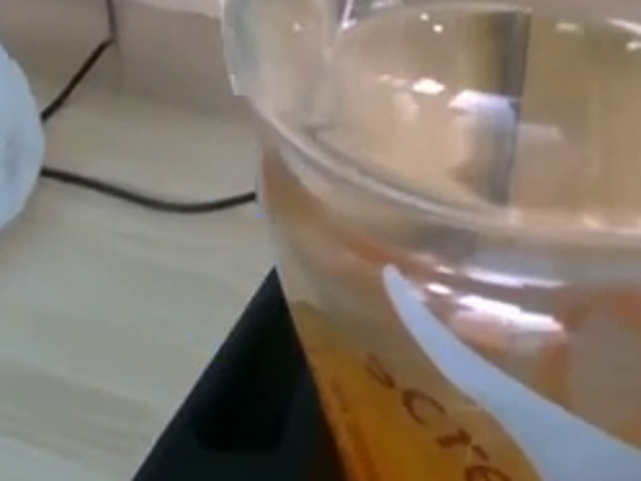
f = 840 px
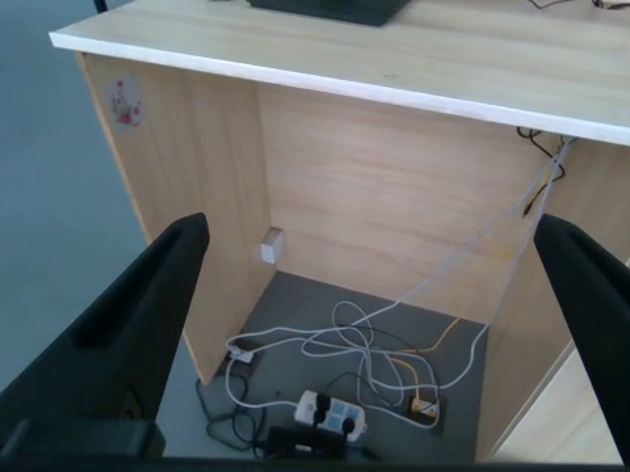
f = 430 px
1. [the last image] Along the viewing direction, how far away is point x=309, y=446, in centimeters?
The distance between the lens and point x=309, y=446 is 107 cm.
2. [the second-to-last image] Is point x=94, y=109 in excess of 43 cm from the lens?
yes
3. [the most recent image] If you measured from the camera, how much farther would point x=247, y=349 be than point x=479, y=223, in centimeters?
Point x=247, y=349 sits deeper in the scene than point x=479, y=223, by 22 cm.
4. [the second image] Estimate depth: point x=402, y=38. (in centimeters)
In camera coordinates, point x=402, y=38 has a depth of 57 cm.
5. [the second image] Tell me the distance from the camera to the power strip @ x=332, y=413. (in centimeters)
From where the picture was taken, the power strip @ x=332, y=413 is about 112 cm away.
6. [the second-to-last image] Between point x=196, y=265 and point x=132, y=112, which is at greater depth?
Comparing how far point x=196, y=265 and point x=132, y=112 are from the camera, the farther is point x=132, y=112.
